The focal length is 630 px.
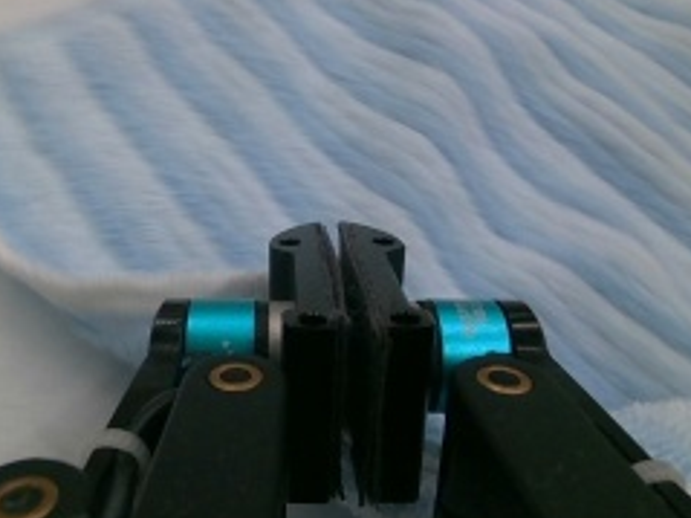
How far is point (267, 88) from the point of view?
165mm

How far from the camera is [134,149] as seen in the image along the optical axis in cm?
14.3

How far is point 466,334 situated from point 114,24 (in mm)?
140

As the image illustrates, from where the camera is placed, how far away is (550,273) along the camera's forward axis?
0.440ft

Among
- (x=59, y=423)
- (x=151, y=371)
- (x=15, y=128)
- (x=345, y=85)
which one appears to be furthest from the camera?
(x=345, y=85)

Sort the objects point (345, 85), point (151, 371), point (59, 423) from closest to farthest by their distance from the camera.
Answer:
point (151, 371) → point (59, 423) → point (345, 85)

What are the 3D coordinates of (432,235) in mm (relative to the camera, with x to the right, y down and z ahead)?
(18, -5, 137)

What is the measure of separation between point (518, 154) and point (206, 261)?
9.1 cm

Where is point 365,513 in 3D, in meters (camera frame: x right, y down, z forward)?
(0.003, 0.036, 0.090)

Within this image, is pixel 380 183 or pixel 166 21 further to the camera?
pixel 166 21

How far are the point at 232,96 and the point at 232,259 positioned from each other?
0.060 m

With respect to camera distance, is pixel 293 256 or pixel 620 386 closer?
pixel 293 256

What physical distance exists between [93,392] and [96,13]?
116 mm

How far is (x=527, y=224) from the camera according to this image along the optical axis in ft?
0.486

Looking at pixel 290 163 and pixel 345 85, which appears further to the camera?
pixel 345 85

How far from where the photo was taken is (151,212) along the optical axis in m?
0.123

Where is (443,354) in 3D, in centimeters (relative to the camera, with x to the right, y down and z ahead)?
(1.2, 1.2, 8.2)

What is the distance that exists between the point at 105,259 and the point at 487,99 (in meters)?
0.115

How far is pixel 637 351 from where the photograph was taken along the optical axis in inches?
4.80

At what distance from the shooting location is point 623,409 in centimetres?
11.1

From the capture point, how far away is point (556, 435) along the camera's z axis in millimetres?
66

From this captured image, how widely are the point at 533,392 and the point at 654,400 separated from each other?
0.174 ft

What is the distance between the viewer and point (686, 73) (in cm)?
20.2
